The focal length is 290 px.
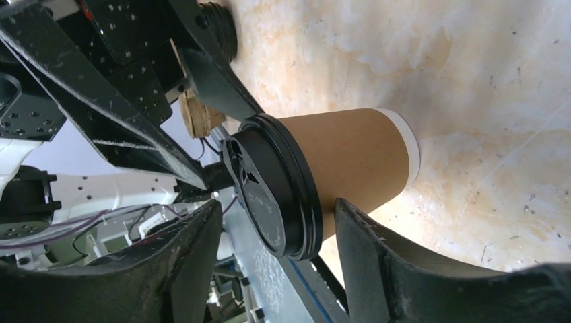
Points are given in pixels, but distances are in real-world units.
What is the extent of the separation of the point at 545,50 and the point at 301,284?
0.429 m

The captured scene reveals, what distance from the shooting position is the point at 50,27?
13.6cm

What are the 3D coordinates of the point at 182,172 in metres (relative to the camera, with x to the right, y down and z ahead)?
(-0.061, 0.005, 0.171)

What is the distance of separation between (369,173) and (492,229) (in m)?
0.071

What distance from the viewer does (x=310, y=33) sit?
0.252 m

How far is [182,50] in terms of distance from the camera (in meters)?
0.199

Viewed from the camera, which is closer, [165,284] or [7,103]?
[165,284]

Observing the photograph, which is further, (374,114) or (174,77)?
(174,77)

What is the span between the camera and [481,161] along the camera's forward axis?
148 millimetres

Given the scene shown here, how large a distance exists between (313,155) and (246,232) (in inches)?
25.23

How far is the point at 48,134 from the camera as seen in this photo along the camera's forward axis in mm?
276

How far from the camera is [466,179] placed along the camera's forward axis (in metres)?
0.159

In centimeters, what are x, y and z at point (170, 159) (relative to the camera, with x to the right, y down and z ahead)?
(-6.7, -0.2, 16.8)

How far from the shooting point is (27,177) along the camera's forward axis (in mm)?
418

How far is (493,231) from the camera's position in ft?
0.500

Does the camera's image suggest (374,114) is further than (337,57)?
No

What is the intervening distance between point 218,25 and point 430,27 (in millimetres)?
326

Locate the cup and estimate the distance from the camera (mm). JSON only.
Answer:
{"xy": [353, 158], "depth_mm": 158}
